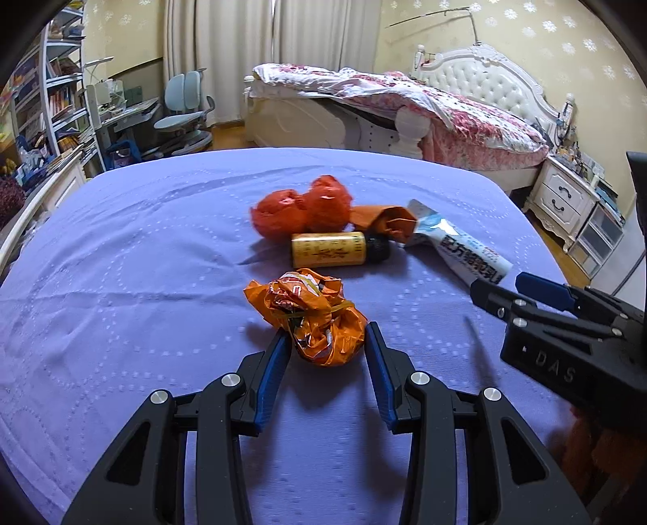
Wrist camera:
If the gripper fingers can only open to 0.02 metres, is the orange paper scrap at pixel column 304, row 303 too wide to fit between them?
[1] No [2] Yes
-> 2
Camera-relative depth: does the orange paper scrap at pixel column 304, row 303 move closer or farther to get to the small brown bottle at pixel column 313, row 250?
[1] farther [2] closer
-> 1
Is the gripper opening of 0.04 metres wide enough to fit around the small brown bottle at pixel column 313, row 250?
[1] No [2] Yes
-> 2
